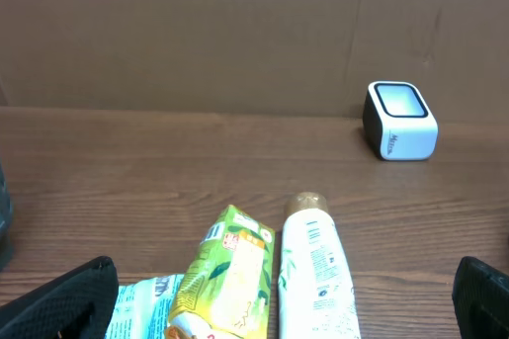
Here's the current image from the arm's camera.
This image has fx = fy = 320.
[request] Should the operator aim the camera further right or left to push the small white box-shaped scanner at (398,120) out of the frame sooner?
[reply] Left.
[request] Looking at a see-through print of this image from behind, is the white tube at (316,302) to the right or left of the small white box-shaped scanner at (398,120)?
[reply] Right.
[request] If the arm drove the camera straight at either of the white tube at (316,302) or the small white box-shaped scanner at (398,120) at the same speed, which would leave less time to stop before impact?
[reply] The white tube.
